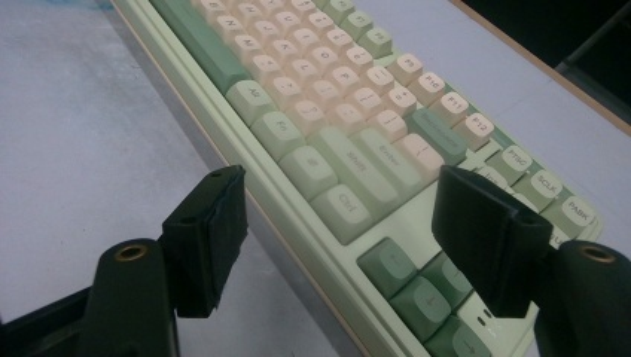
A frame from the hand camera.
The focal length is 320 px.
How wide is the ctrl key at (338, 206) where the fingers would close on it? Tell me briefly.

About 2.2 centimeters, judging by the image.

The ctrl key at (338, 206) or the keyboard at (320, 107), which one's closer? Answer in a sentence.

It looks like the ctrl key is nearer.

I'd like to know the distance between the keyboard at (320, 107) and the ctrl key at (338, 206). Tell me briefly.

Roughly 6.0 centimeters.

